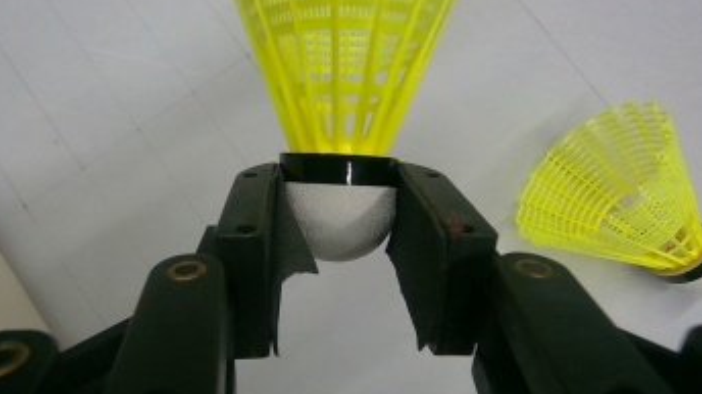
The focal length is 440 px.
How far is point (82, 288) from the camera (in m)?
0.19
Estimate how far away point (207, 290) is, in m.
0.07
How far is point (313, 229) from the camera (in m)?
0.10
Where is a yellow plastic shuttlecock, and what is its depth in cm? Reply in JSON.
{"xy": [607, 203], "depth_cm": 19.2}
